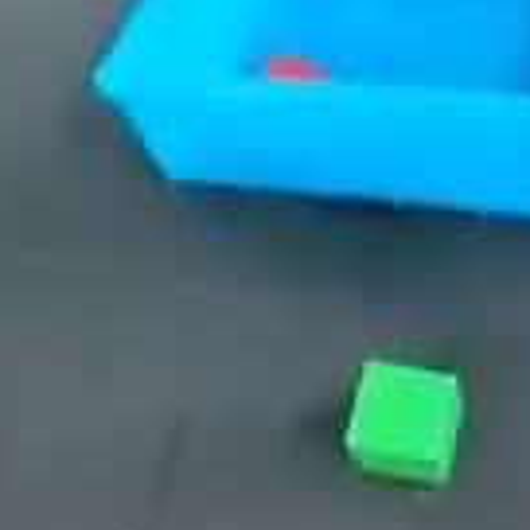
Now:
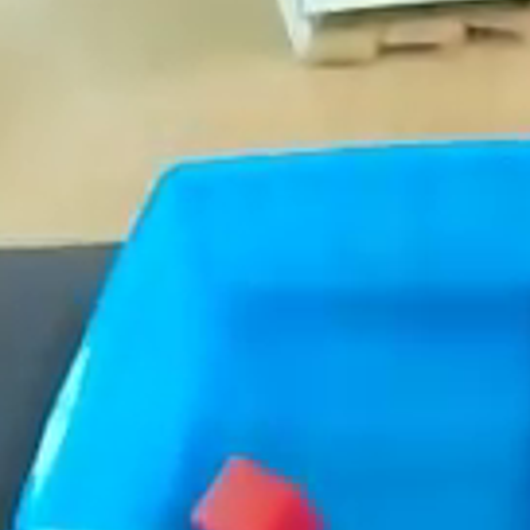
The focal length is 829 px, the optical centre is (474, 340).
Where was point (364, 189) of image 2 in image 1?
out of view
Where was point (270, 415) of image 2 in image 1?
[312, 47]
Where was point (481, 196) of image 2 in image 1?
out of view
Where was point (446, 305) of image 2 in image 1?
out of view
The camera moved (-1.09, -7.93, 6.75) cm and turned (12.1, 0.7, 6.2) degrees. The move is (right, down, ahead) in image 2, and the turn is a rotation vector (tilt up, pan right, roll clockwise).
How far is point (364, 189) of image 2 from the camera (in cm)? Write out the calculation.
In image 1: out of view, so can't triangulate
Estimated depth ≈ 30.8 cm
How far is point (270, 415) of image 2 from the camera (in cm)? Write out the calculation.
In image 1: (312, 47)
Lens distortion: too large to triangulate
Estimated depth ≈ 32.2 cm
